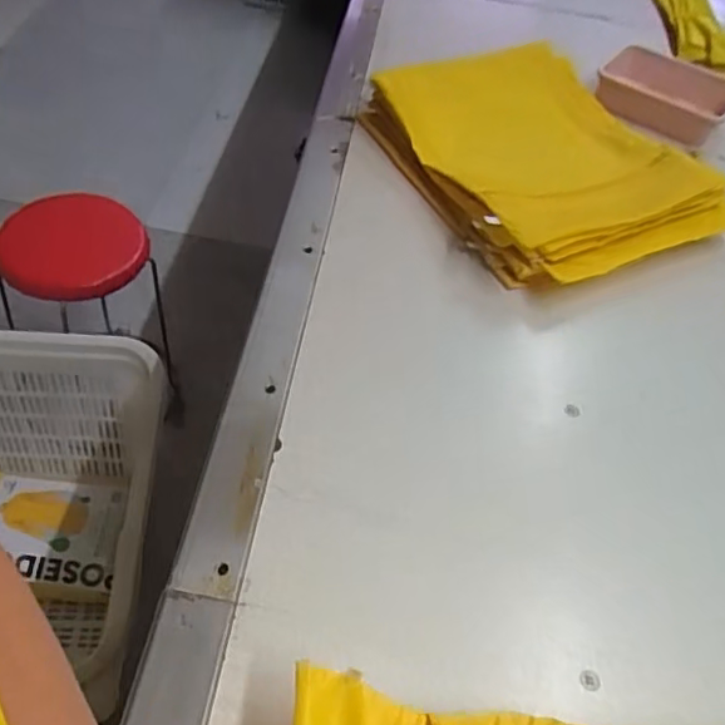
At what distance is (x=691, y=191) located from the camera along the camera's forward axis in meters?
0.804

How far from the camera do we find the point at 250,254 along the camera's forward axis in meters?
1.689

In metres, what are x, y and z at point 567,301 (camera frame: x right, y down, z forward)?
(0.205, -0.060, 0.747)

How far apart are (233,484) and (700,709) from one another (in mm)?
360

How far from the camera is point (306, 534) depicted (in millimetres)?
536

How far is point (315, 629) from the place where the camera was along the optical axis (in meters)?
0.485

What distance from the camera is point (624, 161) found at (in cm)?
86.4

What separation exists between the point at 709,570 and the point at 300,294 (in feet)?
1.389

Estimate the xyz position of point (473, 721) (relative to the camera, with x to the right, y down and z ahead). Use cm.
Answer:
(6.5, 21.3, 41.4)

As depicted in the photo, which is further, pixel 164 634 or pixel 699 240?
pixel 699 240

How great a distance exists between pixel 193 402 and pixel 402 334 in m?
0.954

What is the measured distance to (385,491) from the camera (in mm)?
582

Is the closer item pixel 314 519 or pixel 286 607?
pixel 286 607

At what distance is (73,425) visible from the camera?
49.88 inches

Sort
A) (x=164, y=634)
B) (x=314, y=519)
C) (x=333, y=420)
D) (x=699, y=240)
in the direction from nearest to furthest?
(x=164, y=634) < (x=314, y=519) < (x=333, y=420) < (x=699, y=240)

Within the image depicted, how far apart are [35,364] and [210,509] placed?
0.760 metres

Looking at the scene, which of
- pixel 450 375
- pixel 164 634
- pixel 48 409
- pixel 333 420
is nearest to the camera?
pixel 164 634

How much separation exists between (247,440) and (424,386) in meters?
0.179

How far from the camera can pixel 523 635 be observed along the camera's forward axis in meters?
0.512

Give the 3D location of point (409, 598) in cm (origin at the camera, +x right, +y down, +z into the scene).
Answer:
(3.3, 17.6, 52.1)

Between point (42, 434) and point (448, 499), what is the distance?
3.131ft

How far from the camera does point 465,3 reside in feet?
4.234
